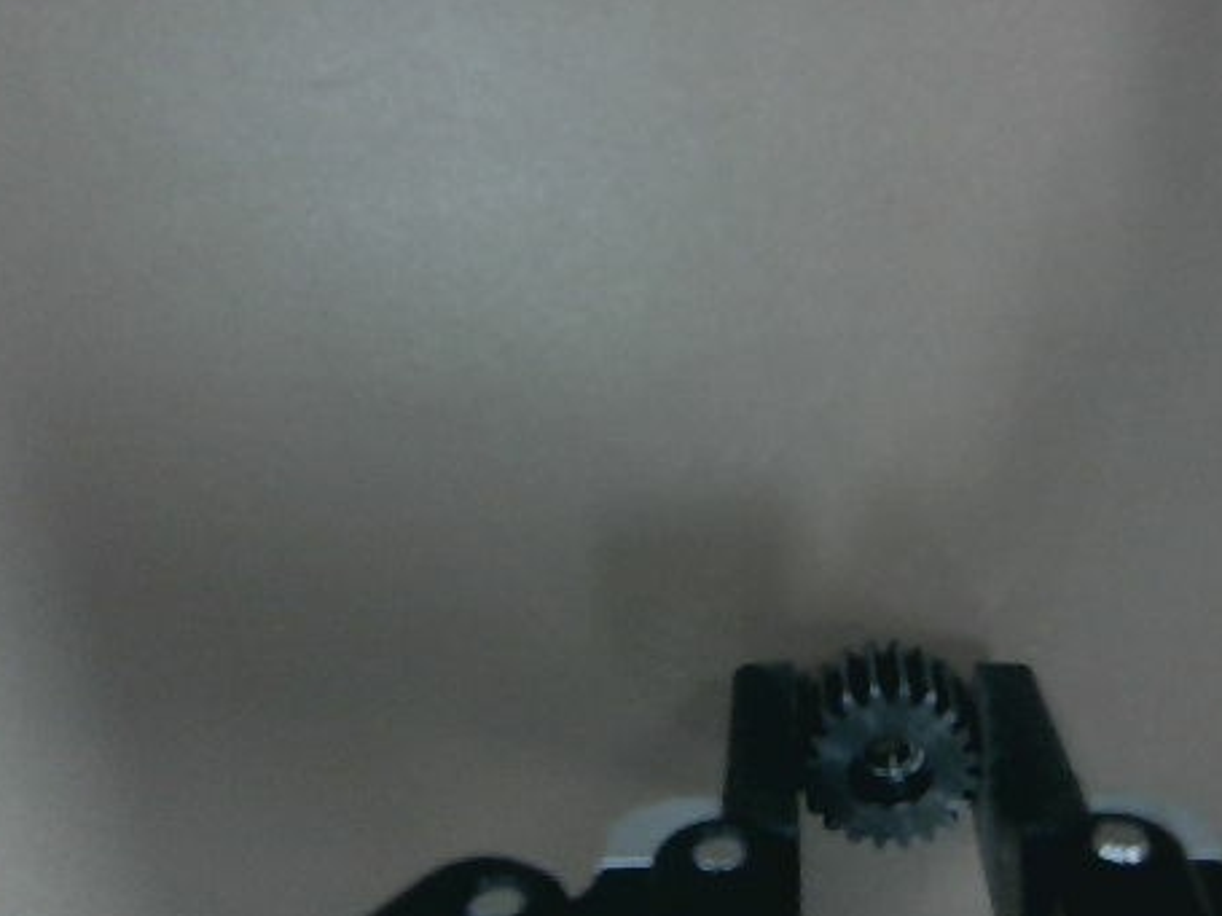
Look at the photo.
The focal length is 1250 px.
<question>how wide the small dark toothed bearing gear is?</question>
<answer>18 mm</answer>
